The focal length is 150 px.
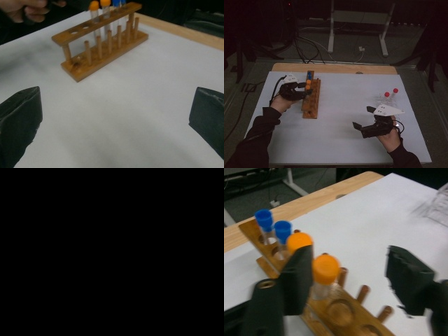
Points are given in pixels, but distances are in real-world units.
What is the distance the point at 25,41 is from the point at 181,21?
1.560 meters

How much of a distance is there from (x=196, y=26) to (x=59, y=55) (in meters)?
1.784

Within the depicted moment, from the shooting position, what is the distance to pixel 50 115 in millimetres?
264

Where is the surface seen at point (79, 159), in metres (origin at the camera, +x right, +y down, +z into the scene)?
(-0.047, 0.107, 0.213)

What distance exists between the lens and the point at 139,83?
0.315m

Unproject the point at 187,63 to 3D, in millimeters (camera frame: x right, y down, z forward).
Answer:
(167, -46, 353)

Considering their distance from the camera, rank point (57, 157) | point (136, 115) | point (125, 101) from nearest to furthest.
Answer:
point (57, 157), point (136, 115), point (125, 101)

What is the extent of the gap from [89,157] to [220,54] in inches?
14.29

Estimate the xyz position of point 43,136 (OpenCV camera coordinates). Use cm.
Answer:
(-11.1, 8.5, 23.8)

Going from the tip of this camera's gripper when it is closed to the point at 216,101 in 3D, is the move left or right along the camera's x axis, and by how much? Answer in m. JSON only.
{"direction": "right", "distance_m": 0.048}

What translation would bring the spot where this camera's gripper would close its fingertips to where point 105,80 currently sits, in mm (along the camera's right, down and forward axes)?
(-14, -15, 211)

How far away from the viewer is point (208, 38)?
0.459 m

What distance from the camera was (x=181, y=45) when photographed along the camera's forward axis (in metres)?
0.405

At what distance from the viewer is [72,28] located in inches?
12.29

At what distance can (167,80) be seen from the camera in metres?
0.319

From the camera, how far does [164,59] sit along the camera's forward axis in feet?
1.205

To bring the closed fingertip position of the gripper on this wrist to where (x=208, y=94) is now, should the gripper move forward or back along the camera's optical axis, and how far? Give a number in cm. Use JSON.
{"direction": "back", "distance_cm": 3.5}

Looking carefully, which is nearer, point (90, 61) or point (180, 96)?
point (180, 96)

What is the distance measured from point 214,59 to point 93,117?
0.300 meters

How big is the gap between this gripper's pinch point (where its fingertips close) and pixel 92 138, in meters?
0.148

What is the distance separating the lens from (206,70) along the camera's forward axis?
0.336 metres

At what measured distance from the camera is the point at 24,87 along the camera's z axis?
1.035 feet

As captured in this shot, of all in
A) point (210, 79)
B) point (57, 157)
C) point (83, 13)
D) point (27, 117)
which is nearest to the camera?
point (27, 117)

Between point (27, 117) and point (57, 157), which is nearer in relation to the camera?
point (27, 117)

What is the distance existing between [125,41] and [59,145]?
28.1cm

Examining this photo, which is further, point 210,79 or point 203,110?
point 210,79

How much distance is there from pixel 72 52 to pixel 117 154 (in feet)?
0.934
